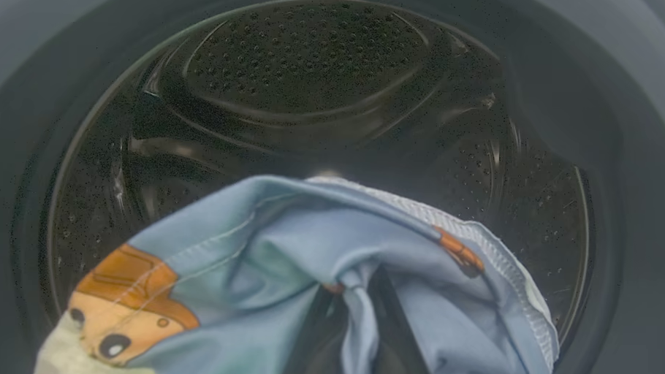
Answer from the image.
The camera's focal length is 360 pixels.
[request] Which of the spot at pixel (648, 256) or the spot at pixel (414, 145) is the shorter distance from the camera?
a: the spot at pixel (648, 256) b: the spot at pixel (414, 145)
[reply] a
[request] How far does the spot at pixel (431, 147) lie from the point of view of this shot?
a: 47.0cm b: 24.3cm
[reply] a
[request] Report the depth difference of the spot at pixel (652, 299) with respect to the spot at pixel (74, 6).
a: 4.7cm b: 3.4cm
[reply] a
[request] depth from camera for the spot at pixel (288, 113)
a: 93.6cm b: 46.1cm
[reply] b
[request] How far back from the lens is the spot at pixel (485, 142)?
a: 46.5cm b: 29.3cm
[reply] a
[request] I'd like to know the distance between the spot at pixel (414, 145) and the spot at pixel (431, 147).
a: 3.9cm b: 6.5cm c: 2.3cm d: 11.0cm
[reply] c
